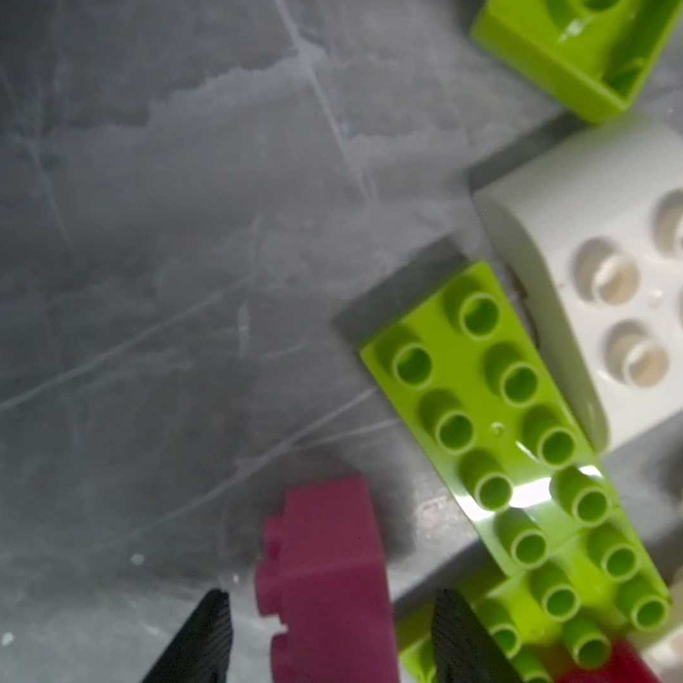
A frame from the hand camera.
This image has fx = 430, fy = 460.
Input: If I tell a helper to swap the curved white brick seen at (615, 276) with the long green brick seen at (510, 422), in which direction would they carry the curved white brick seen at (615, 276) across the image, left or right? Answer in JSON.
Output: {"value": "left"}
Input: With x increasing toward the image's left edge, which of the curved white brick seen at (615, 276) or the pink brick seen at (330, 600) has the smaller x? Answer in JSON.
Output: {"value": "the curved white brick"}
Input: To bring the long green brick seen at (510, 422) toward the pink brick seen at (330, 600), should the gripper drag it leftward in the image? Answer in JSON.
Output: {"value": "yes"}
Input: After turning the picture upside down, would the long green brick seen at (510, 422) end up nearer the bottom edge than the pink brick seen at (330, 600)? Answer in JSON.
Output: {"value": "yes"}
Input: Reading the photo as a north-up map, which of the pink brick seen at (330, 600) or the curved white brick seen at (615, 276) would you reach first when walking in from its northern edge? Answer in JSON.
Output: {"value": "the curved white brick"}
